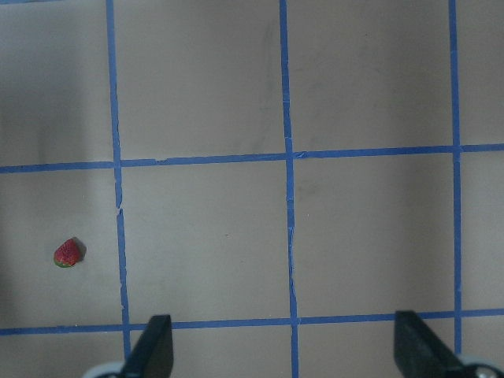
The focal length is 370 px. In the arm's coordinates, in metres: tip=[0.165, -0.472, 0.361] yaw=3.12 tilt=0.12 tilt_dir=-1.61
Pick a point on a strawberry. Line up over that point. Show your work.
Strawberry: pixel (67, 255)
Going straight down, the gripper lands at: (264, 234)
Error right in the image ≈ -0.272 m
Error up in the image ≈ -0.021 m
Image right, in the arm's axes = (cos(yaw), sin(yaw)) = (cos(3.12), sin(3.12)) = (-1.000, 0.022)
Image up, in the arm's axes = (-sin(yaw), cos(yaw)) = (-0.022, -1.000)
Move = error right * image right + error up * image up = -0.272 * (-1.000, 0.022) + (-0.021) * (-0.022, -1.000) = (0.272, 0.015) m
Target = tip + move = (0.165, -0.472) + (0.272, 0.015) = (0.437, -0.457) m
Length of the move = sqrt(0.272^2 + 0.015^2) = 0.272 m
Already lined up (within 0.02 m)? 0.272 >= 0.02, so no
